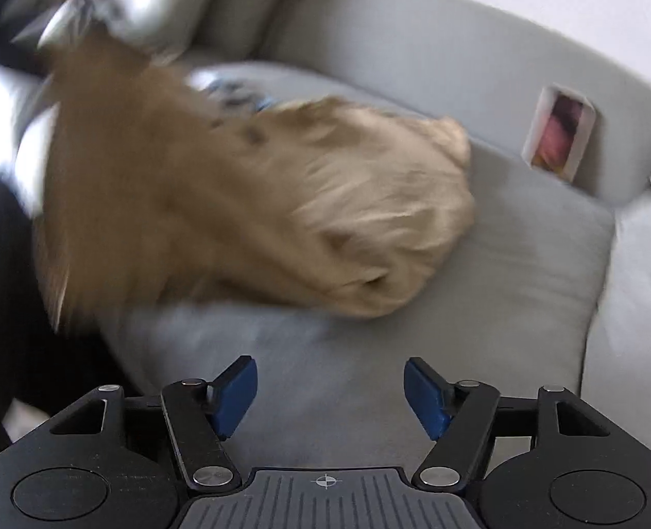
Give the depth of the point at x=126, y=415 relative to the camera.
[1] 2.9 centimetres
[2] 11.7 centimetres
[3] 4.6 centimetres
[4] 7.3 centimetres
[4]
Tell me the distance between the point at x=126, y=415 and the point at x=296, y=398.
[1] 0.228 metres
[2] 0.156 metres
[2]
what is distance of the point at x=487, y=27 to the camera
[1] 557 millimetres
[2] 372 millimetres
[1]
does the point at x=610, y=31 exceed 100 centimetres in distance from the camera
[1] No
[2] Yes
[1]
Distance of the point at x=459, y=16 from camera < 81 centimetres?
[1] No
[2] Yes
[2]
